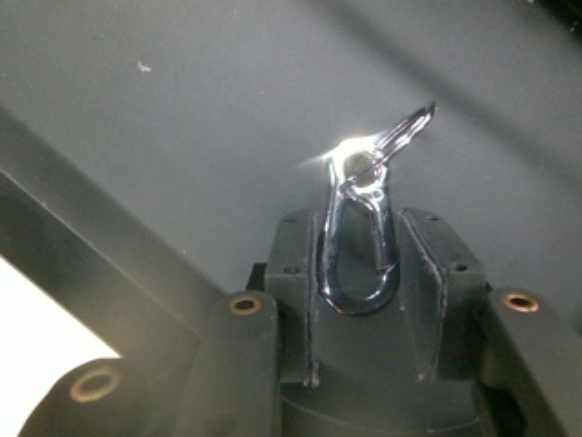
(1) which one closer to camera, the metal clip at (362, 219) or the point at (162, 170)?
Solution: The metal clip at (362, 219)
(2) depth from camera for the point at (470, 412)
Measure in cm.
Solution: 12.0 cm
(3) Looking at this photo, what's the depth of the point at (401, 126) in cm?
Solution: 11.9 cm
